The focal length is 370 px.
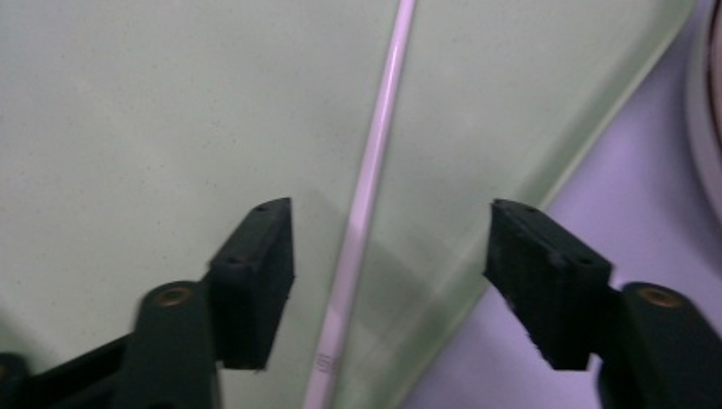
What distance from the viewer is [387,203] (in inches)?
5.01

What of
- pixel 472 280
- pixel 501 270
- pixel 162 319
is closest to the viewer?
pixel 162 319

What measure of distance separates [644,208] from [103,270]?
0.621 feet

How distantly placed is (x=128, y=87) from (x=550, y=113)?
0.505ft

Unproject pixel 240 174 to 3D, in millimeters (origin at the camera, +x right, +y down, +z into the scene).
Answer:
(-42, -11, 129)

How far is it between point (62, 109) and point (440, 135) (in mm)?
137

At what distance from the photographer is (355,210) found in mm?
127

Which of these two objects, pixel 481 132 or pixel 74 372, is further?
pixel 481 132

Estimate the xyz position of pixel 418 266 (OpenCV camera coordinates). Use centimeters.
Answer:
(2.0, 2.0, 12.4)

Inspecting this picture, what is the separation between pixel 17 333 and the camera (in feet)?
0.399

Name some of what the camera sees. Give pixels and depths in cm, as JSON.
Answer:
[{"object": "chopstick", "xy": [365, 205], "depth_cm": 12.7}]

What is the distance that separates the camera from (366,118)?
0.132 meters

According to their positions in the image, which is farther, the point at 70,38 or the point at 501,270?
the point at 70,38

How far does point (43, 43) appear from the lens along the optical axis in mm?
137

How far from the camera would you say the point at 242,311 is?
0.068 m

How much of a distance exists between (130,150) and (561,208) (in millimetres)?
155

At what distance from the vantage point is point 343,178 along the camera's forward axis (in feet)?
0.423

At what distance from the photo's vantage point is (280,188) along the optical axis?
5.07 inches
